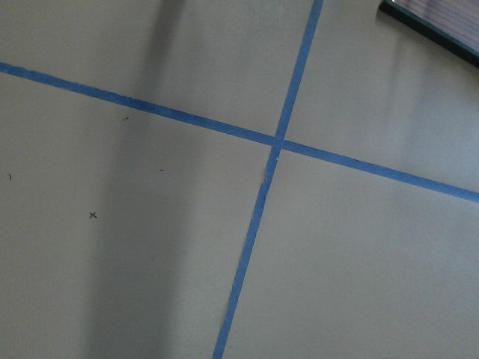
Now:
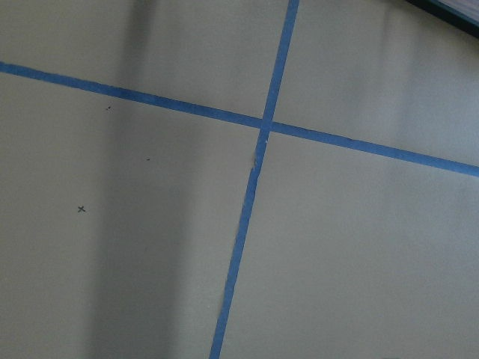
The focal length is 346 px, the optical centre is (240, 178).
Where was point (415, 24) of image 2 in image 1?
[425, 54]
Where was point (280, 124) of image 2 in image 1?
[291, 143]
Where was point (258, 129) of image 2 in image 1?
[270, 146]
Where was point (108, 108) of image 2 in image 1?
[126, 118]
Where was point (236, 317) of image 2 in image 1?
[238, 327]
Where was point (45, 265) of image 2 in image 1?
[55, 268]
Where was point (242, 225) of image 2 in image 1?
[249, 238]
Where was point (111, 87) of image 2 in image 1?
[129, 98]
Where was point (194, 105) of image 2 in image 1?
[209, 120]
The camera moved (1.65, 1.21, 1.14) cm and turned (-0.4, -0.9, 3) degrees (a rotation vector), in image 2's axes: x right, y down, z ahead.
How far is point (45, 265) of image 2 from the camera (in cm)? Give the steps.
In image 1: (55, 268)
Lens distortion: small
With the camera's turn undone = (55, 268) rotated by (0.4, 0.9, -3) degrees = (67, 274)
Disparity in x = 67 - 45 = 22 px
Pixels from centre = 67 - 240 = -173 px
Depth = (focal length × move right - pixels from centre × move ahead) / disparity = (346 × 1.65 - (-173) × 1.14) / 22 = (570.9 - (-197.22)) / 22 = 768.12 / 22 = 34.9 cm
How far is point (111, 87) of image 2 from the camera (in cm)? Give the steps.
In image 1: (129, 98)
Lens distortion: small
With the camera's turn undone = (129, 98) rotated by (0.4, 0.9, -3) degrees = (131, 102)
Disparity in x = 131 - 111 = 20 px
Pixels from centre = 131 - 240 = -109 px
Depth = (focal length × move right - pixels from centre × move ahead) / disparity = (346 × 1.65 - (-109) × 1.14) / 20 = (570.9 - (-124.26)) / 20 = 695.16 / 20 = 34.8 cm
